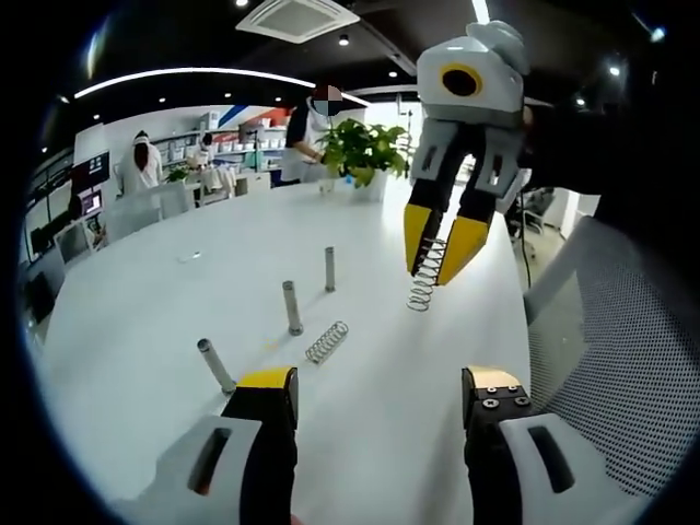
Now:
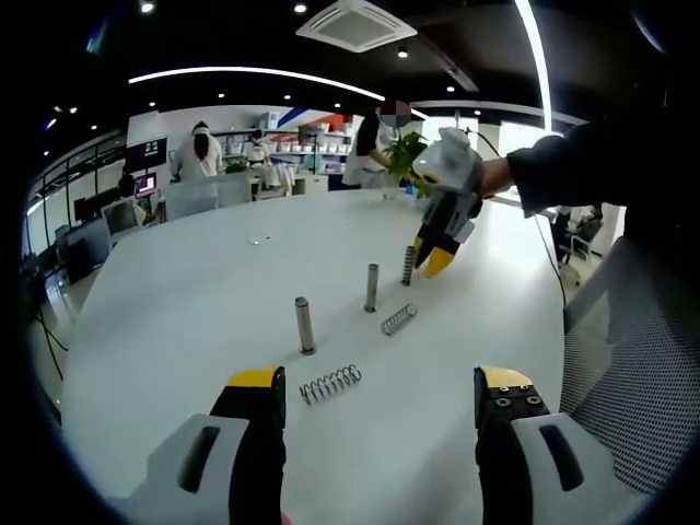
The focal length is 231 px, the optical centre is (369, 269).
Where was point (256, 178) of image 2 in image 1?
[198, 183]
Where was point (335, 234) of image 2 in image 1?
[268, 237]
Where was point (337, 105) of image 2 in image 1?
[278, 99]
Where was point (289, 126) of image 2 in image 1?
[230, 125]
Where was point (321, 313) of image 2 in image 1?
[247, 339]
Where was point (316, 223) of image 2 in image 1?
[250, 227]
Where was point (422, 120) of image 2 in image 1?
[364, 107]
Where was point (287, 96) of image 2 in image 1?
[227, 94]
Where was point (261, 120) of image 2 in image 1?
[202, 122]
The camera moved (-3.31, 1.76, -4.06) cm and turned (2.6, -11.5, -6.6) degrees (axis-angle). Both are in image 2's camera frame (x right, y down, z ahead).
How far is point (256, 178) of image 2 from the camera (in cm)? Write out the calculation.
Same point in image 1: (198, 183)
Lens distortion: too large to triangulate
Depth by eye: about 227.9 cm
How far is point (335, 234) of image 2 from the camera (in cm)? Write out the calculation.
Same point in image 1: (268, 237)
Lens distortion: too large to triangulate
Depth by eye: about 54.9 cm
